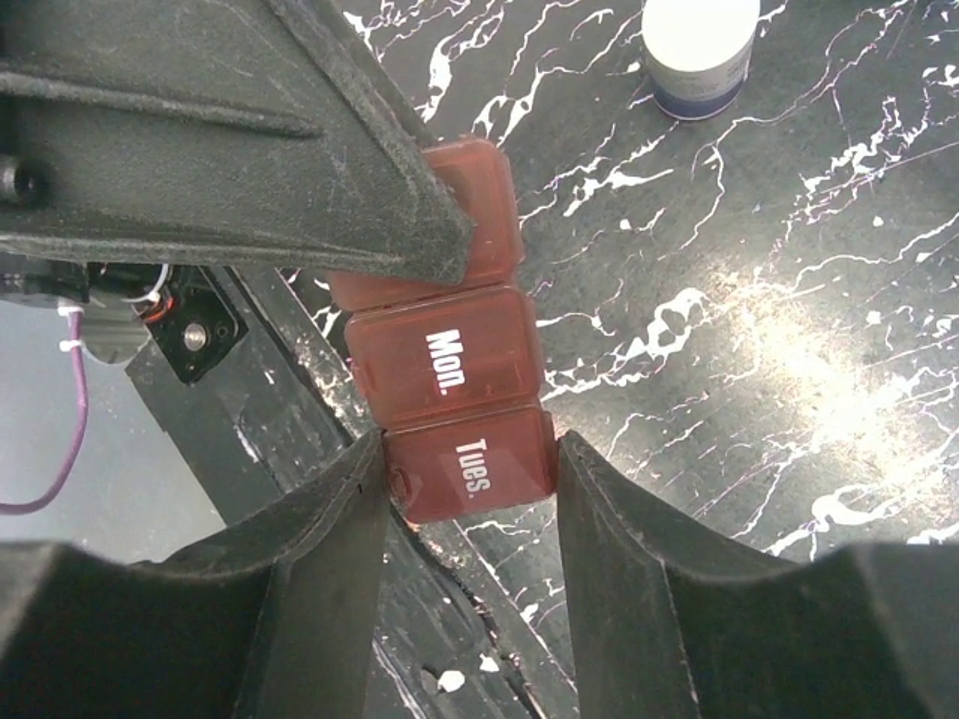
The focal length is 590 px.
Q: Left or right: which way must the jaws travel to line up with the bottle at x=700, y=53? Tell me briefly.
A: Looks like right.
Q: Please find the distance between the pill box at x=445, y=367 and the gripper's fingertips. Tell me briefly.
A: About 30 mm from the pill box at x=445, y=367.
Q: What distance along the pointing axis separates the jaws from the bottle at x=700, y=53? Tell me briefly.
A: 197 mm ahead.
